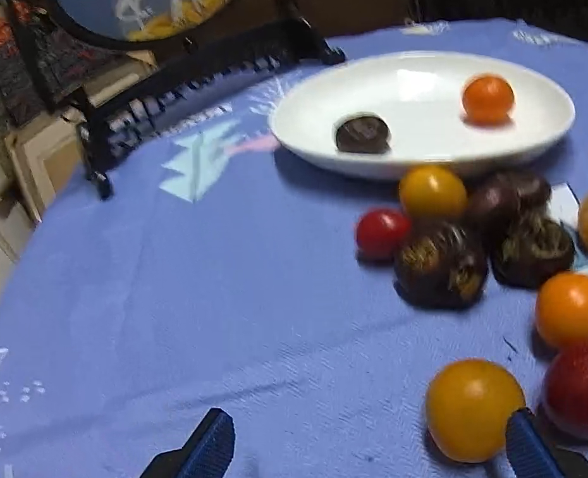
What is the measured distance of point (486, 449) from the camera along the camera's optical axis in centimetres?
10.0

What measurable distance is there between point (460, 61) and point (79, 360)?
44.0cm

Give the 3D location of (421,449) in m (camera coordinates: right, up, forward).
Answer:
(0.046, -0.078, 0.124)

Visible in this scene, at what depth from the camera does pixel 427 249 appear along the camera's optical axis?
170 mm

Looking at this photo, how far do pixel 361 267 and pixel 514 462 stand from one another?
0.136 m

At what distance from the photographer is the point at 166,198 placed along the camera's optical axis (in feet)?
1.151

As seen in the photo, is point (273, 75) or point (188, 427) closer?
point (188, 427)

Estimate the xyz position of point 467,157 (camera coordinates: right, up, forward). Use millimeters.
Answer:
(96, 50, 203)

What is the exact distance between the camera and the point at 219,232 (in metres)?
0.276

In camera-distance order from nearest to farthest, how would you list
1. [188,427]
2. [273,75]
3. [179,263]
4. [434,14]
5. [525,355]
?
[525,355], [188,427], [179,263], [273,75], [434,14]

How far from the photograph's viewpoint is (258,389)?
167 mm

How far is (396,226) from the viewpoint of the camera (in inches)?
7.60

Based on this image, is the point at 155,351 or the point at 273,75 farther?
the point at 273,75

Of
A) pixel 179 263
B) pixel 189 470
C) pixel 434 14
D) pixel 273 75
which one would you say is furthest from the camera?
pixel 434 14

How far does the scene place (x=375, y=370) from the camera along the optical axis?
157mm

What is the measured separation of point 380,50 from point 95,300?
537 mm

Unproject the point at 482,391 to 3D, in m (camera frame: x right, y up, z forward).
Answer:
(0.059, -0.048, 0.106)

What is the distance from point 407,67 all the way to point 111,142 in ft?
1.219

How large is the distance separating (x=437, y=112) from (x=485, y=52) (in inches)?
10.07

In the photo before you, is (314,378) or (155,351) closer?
(314,378)

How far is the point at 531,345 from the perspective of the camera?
5.54 inches

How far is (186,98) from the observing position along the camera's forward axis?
510mm
